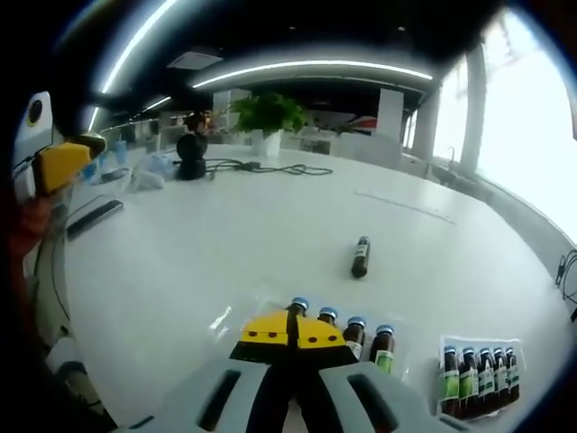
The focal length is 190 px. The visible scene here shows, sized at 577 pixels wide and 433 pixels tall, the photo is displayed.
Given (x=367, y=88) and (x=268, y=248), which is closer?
(x=268, y=248)

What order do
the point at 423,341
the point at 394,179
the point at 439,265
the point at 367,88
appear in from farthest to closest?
the point at 367,88
the point at 394,179
the point at 439,265
the point at 423,341

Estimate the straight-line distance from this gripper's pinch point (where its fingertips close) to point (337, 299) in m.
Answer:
0.054

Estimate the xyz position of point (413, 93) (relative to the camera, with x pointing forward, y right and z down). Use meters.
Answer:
(3.411, 3.009, -3.315)

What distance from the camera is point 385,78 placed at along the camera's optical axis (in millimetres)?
3218

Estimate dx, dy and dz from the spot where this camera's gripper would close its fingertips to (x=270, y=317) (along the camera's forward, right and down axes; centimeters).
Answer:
(-3.4, -2.6, -0.3)

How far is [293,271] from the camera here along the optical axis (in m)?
0.202

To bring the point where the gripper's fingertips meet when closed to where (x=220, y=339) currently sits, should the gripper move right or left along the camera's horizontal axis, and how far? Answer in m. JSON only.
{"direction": "left", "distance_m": 0.072}

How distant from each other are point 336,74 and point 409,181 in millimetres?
4504

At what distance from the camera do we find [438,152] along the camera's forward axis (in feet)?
9.164

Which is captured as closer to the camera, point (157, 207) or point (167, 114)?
point (157, 207)

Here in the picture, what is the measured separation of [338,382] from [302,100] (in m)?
5.663

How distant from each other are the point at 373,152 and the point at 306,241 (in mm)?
1446

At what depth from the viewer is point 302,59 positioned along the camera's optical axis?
305.9 cm

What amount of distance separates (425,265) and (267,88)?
5.817 metres

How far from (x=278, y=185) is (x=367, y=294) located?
35.3 cm

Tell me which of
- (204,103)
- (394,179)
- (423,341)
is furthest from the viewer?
(204,103)

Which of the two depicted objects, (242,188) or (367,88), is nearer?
(242,188)

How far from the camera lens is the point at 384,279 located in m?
0.195

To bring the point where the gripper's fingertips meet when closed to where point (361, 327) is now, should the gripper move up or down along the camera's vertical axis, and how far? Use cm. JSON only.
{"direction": "down", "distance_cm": 2.7}

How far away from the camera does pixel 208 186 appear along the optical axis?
436 mm

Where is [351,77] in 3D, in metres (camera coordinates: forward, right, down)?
(3.549, 1.320, -3.536)

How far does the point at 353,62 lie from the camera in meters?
2.834

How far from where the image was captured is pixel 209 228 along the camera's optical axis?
0.263 m

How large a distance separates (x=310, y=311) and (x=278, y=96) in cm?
81.2

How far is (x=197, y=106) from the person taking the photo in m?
4.564

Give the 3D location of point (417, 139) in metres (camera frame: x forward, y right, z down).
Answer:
(4.000, 3.220, -2.185)
